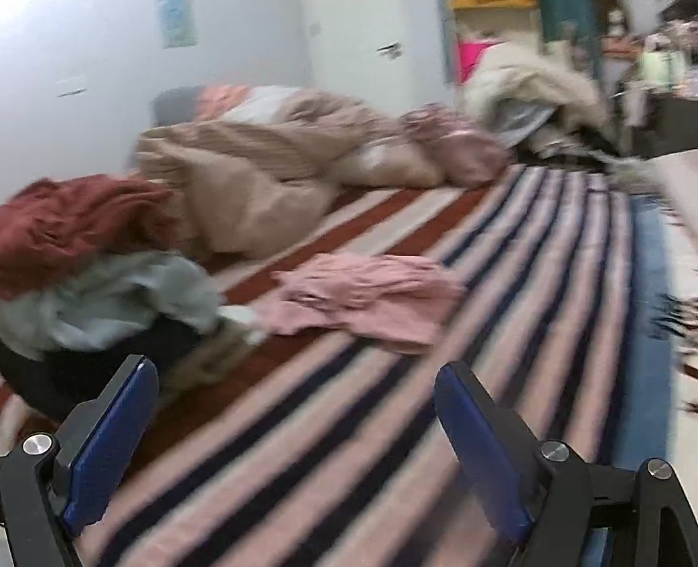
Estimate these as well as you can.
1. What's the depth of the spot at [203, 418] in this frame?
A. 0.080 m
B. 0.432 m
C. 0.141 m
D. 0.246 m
B. 0.432 m
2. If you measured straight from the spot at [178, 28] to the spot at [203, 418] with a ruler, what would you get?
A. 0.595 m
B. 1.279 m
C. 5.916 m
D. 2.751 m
D. 2.751 m
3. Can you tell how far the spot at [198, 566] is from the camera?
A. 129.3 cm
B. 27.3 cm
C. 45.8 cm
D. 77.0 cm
B. 27.3 cm
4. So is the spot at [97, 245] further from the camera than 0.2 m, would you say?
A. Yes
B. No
A. Yes
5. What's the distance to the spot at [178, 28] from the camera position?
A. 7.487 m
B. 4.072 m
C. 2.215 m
C. 2.215 m
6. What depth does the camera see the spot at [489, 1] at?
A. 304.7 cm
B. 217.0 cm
B. 217.0 cm
